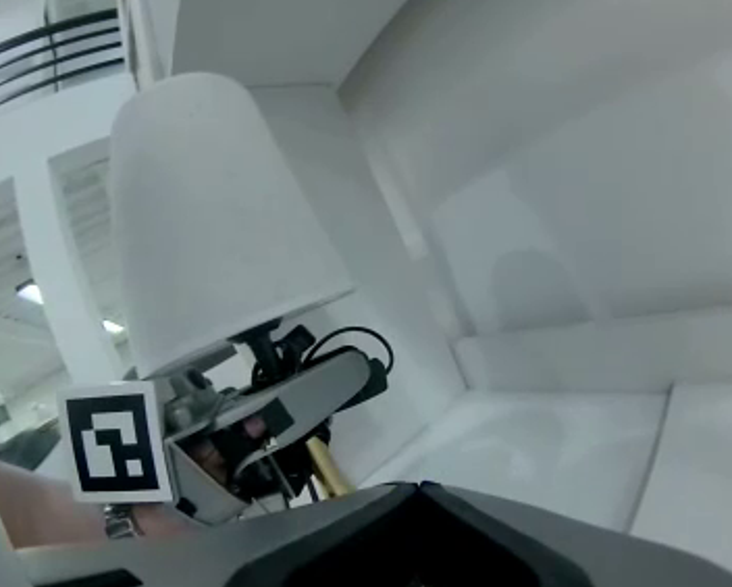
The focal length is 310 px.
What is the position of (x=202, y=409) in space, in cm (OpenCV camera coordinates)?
(-10.4, 6.9, 18.3)

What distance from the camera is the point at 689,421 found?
0.159 m

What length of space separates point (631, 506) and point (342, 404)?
8.60 inches

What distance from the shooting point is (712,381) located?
0.561 feet

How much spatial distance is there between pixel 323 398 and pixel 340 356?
29 mm

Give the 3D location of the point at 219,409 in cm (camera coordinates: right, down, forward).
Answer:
(-9.3, 7.0, 18.4)

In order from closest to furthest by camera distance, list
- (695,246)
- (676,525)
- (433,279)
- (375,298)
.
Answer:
(676,525)
(695,246)
(375,298)
(433,279)

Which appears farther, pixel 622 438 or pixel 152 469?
pixel 622 438

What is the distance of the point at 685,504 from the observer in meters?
0.109

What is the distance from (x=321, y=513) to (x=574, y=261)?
0.315 m

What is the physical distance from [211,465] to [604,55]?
425 millimetres

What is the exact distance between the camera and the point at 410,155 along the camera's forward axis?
405mm

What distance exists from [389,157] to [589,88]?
0.275 m

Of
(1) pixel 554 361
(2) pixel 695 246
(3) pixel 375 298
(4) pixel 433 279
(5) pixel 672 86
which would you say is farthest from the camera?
(4) pixel 433 279

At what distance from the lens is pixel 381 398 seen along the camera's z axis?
37.3cm

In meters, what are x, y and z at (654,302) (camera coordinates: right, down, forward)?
(0.266, 0.003, 0.219)

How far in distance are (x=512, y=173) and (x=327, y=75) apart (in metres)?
0.295

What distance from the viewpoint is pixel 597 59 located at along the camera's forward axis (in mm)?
193

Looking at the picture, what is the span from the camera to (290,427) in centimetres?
18.1

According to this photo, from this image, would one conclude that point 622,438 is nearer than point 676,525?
No

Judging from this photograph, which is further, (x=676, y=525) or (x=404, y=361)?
(x=404, y=361)

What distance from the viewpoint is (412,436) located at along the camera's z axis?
381mm

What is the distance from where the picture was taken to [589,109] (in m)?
0.216
